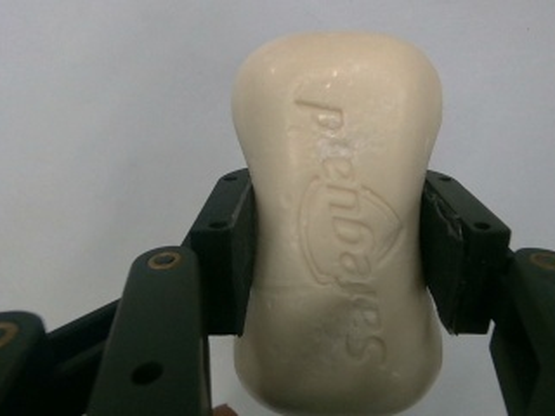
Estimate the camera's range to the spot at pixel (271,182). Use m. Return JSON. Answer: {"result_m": 0.090}
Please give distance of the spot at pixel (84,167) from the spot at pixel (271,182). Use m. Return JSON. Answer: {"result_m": 0.138}
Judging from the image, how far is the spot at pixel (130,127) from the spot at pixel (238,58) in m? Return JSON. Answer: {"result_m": 0.063}
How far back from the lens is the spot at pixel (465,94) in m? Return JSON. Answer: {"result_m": 0.176}
